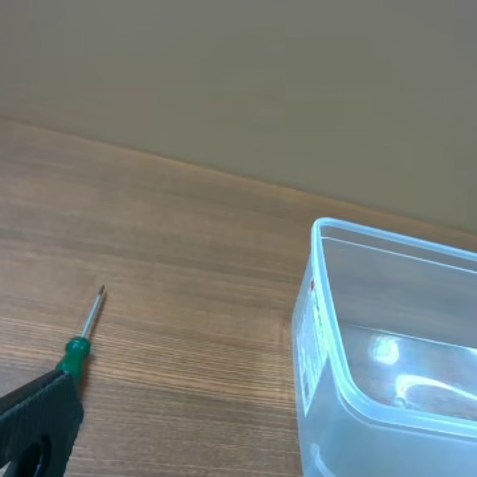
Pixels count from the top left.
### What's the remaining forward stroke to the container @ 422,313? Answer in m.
That'd be 0.245 m.

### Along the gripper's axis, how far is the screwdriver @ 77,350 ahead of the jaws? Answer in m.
0.145 m ahead.

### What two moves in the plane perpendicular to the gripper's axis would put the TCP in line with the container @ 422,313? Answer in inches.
It's 4.8 in right and 6.1 in down.

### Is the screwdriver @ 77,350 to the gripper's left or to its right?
Left.

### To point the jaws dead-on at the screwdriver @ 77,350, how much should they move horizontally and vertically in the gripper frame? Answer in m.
It's 0.133 m left and 0.113 m down.

